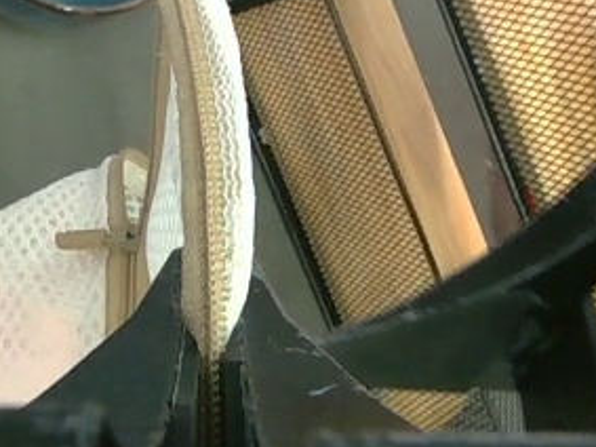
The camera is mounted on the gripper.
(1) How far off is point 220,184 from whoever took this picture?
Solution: Around 11.5 centimetres
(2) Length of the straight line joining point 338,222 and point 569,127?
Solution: Around 13.5 centimetres
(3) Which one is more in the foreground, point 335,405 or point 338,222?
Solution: Point 335,405
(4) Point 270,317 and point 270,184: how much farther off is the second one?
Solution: Around 38.1 centimetres
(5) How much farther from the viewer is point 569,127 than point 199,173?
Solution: Around 28.0 centimetres
